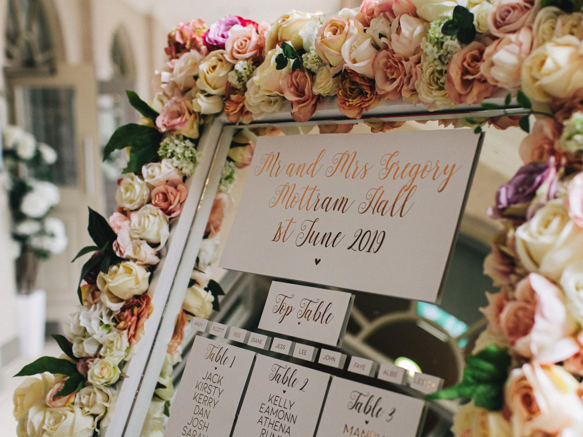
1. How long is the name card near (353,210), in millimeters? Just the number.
255
